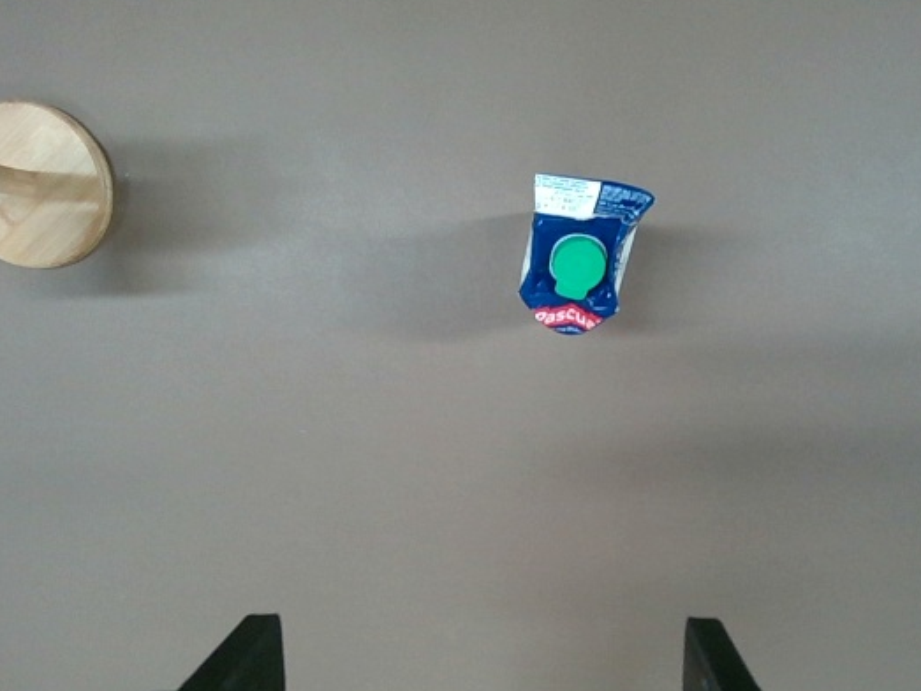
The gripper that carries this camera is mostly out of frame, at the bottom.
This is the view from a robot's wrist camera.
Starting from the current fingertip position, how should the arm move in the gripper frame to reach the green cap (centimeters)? Right: 4.0 centimetres, up: 12.2 centimetres and forward: 23.9 centimetres
